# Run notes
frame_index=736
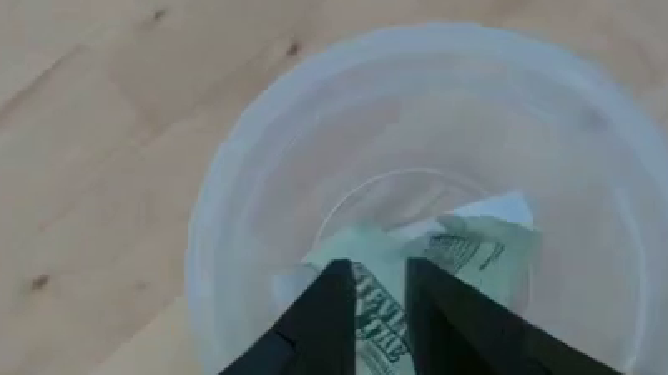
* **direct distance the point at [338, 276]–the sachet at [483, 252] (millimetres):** 77
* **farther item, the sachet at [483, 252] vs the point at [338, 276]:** sachet at [483, 252]
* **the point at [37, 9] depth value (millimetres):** 193
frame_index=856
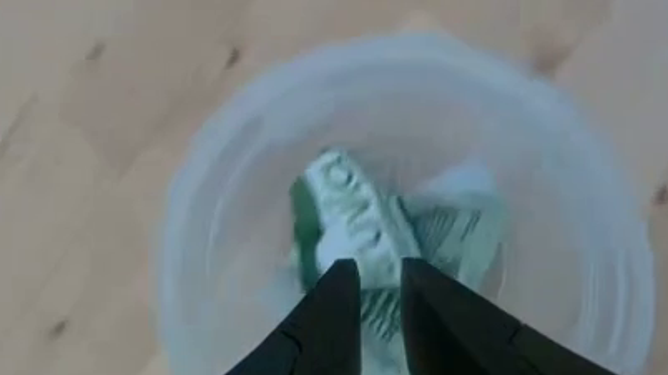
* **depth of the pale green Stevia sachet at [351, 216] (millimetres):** 152
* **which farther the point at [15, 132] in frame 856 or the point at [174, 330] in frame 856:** point at [15, 132] in frame 856
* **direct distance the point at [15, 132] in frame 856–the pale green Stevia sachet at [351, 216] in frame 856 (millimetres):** 132
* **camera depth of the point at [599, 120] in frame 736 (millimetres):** 124
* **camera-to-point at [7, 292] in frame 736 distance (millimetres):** 170
